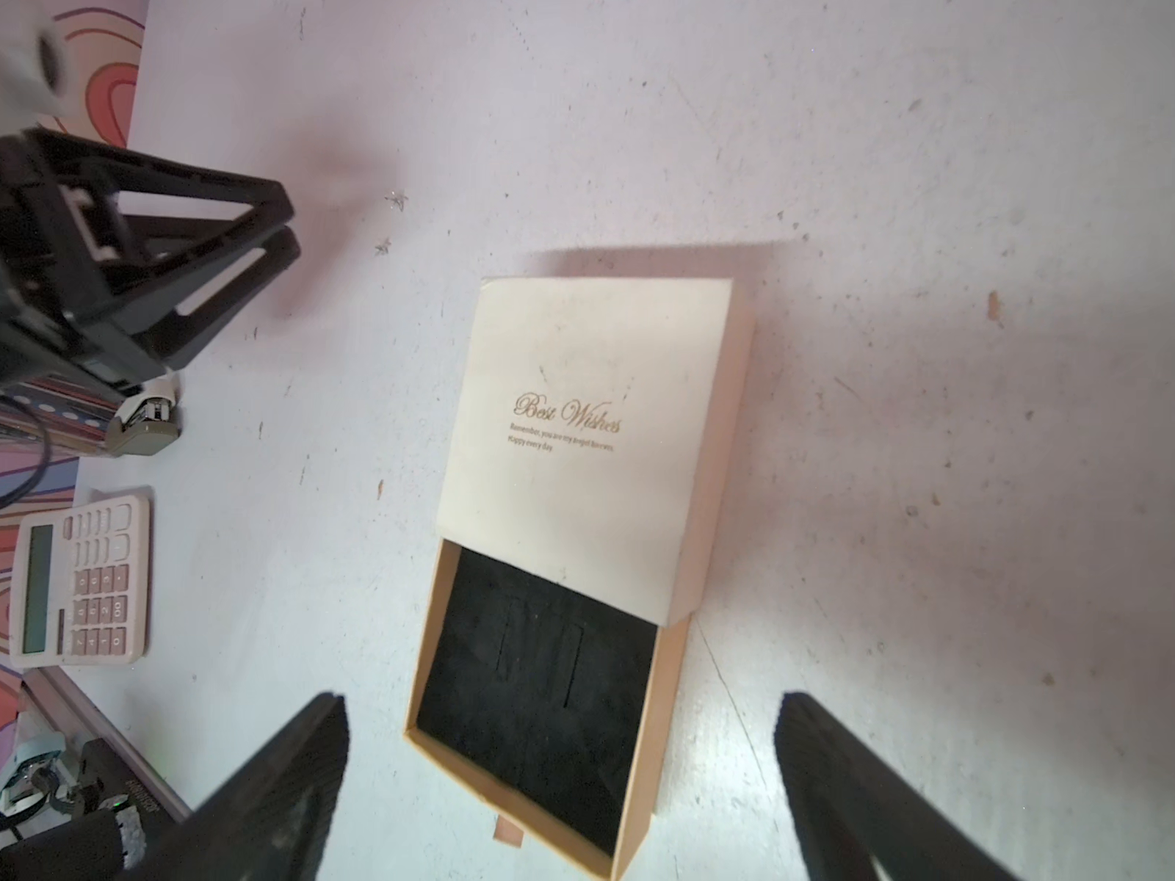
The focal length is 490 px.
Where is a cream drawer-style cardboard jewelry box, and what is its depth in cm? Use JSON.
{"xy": [606, 365], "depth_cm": 15.8}
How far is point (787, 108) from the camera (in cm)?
17.0
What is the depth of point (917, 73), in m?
0.15
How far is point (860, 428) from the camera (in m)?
0.15
